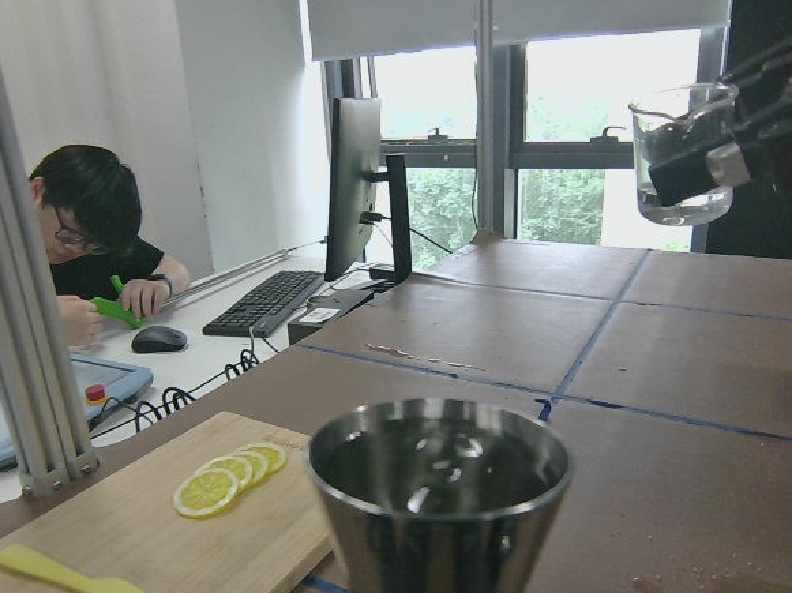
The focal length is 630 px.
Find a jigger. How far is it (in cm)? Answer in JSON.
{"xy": [440, 491], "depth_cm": 14.4}
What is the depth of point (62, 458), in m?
0.608
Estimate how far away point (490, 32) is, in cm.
142.4
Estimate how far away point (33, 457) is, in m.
0.584
